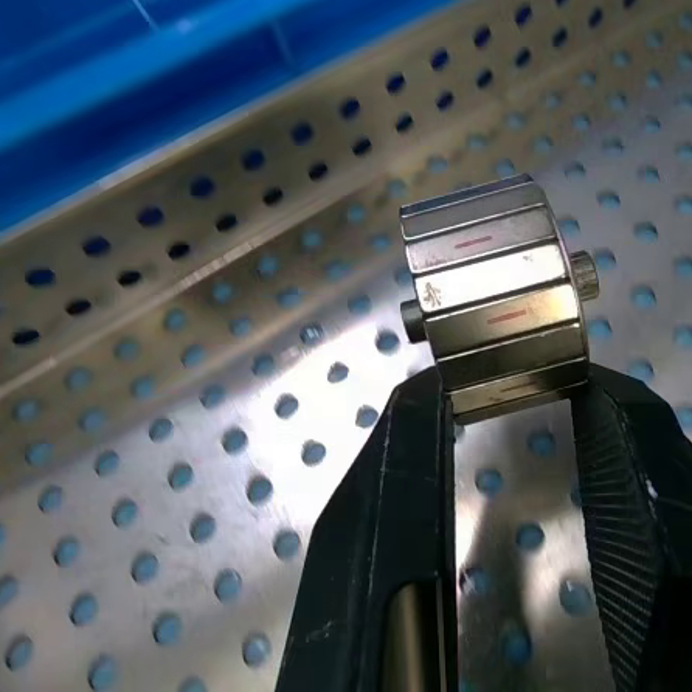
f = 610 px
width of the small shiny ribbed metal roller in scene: 3.1 cm.
